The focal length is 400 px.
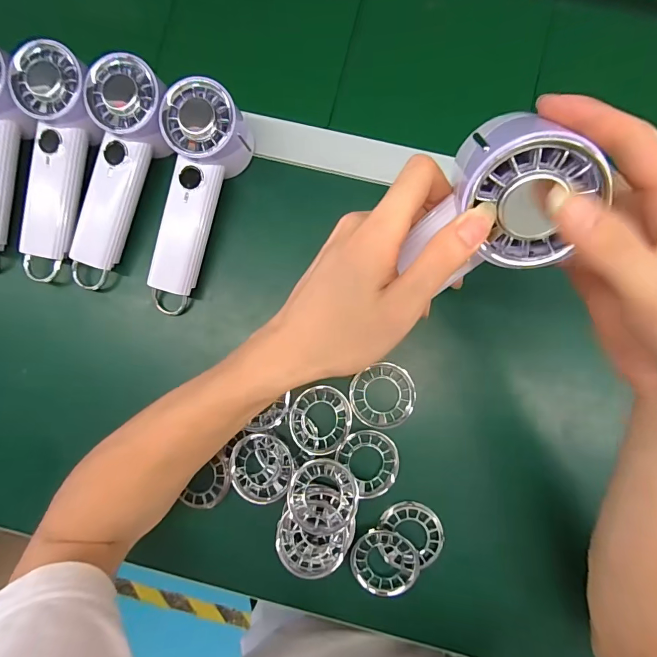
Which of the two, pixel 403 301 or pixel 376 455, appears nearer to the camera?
pixel 403 301

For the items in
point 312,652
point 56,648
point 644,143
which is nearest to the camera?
point 644,143

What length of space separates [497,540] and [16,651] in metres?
0.368

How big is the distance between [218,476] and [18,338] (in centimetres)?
23.6

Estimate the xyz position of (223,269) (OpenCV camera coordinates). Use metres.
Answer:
(-0.099, -0.056, 0.373)

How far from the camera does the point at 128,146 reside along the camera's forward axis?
0.347 m

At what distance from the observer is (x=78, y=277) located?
1.226 feet

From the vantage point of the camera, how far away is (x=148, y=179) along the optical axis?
375 mm

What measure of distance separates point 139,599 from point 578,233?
130.6 centimetres

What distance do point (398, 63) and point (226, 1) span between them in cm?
18.5

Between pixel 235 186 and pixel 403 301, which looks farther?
pixel 235 186

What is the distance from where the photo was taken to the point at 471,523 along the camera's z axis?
0.396m

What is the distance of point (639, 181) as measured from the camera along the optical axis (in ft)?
0.601

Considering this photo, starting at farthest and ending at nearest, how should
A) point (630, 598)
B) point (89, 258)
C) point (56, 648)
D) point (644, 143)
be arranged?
1. point (89, 258)
2. point (630, 598)
3. point (56, 648)
4. point (644, 143)

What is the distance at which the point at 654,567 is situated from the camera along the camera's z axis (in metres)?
0.246

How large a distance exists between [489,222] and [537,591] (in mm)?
343

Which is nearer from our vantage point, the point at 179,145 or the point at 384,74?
the point at 179,145

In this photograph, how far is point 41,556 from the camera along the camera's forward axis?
0.872ft

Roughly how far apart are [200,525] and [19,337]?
10.43 inches

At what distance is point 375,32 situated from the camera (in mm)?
408

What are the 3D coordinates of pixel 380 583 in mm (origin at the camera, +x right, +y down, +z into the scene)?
(46, 222, 345)

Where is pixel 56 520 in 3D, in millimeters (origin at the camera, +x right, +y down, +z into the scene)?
(-187, 132, 273)

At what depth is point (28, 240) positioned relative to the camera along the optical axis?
0.363 metres
